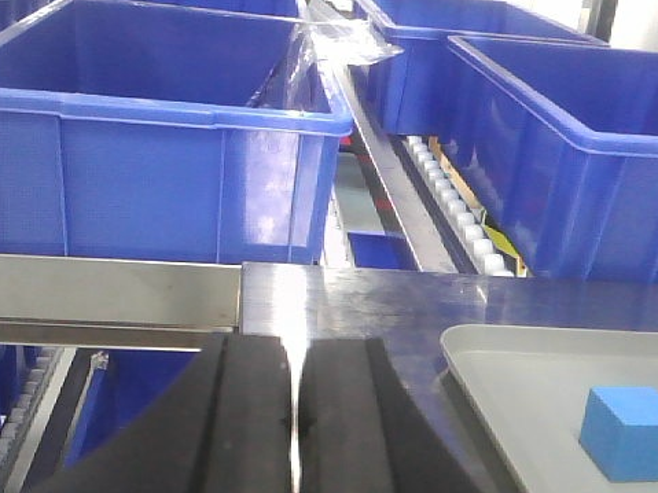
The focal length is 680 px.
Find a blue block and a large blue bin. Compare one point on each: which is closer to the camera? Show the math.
Blue block: pixel (632, 434), depth ≈ 33.5 cm
Large blue bin: pixel (595, 150), depth ≈ 57.8 cm
Comparison: 33.5 < 57.8
Closer: blue block
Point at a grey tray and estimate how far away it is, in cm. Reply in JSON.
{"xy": [525, 379], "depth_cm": 43.3}
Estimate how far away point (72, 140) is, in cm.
55.7
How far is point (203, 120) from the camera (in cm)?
54.9
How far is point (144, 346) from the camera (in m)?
0.63
